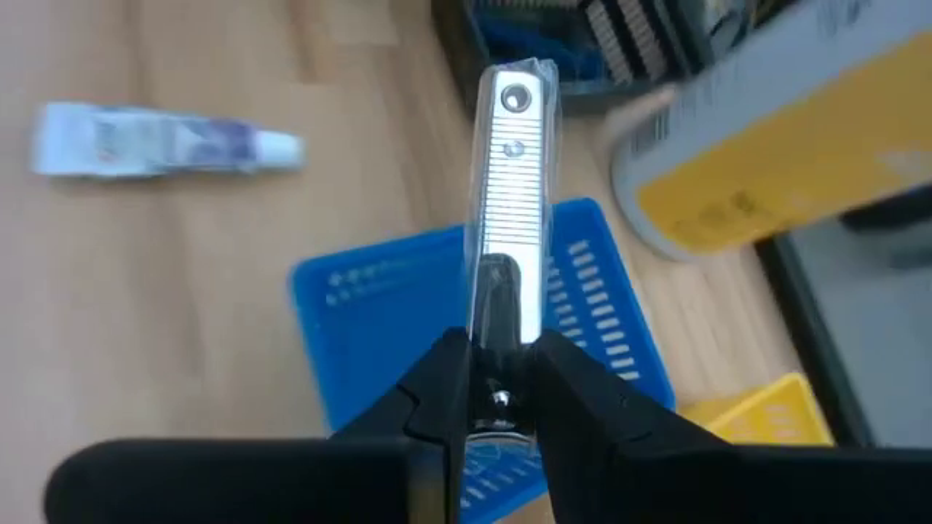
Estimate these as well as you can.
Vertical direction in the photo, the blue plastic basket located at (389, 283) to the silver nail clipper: up.
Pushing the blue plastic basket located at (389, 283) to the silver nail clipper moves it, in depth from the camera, closer
